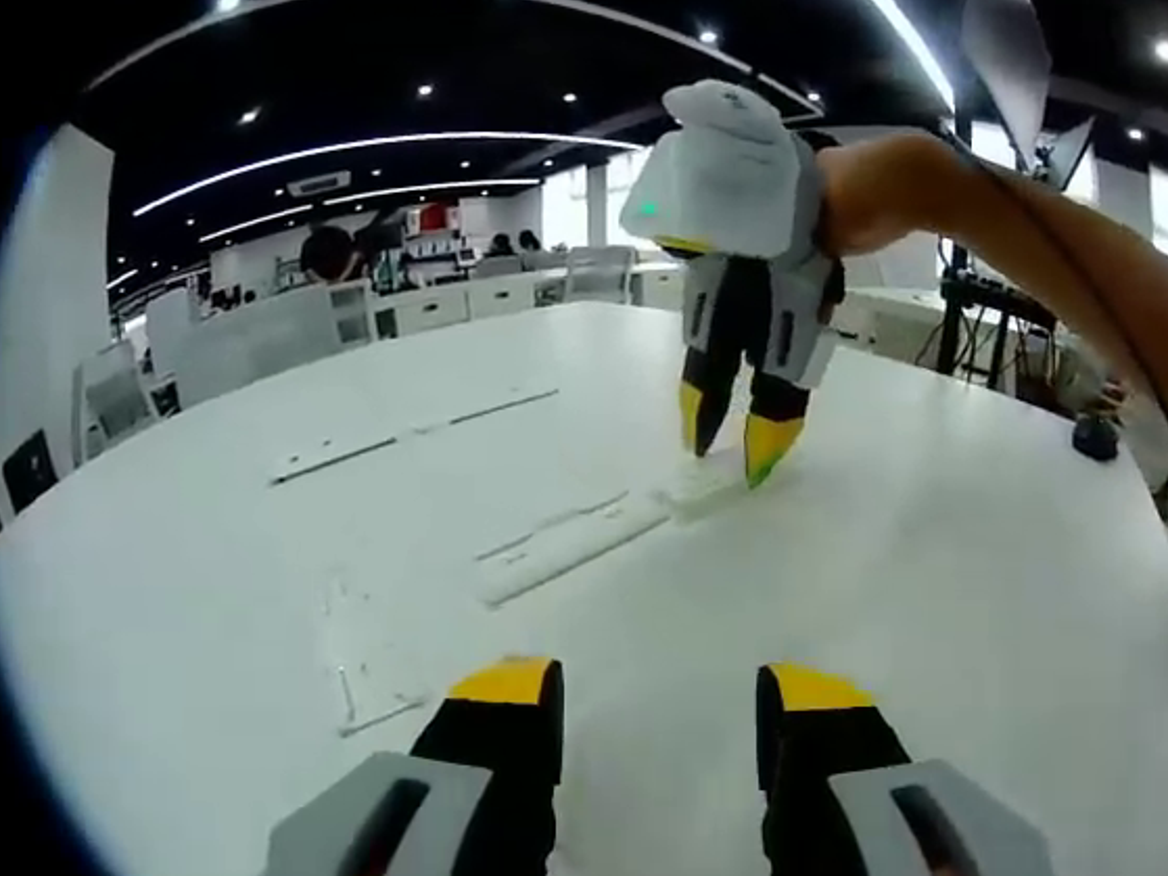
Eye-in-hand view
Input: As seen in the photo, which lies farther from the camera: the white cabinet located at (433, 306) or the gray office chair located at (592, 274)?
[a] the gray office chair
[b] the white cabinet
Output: [a] the gray office chair
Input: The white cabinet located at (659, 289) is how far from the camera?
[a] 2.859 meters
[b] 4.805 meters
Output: [a] 2.859 meters
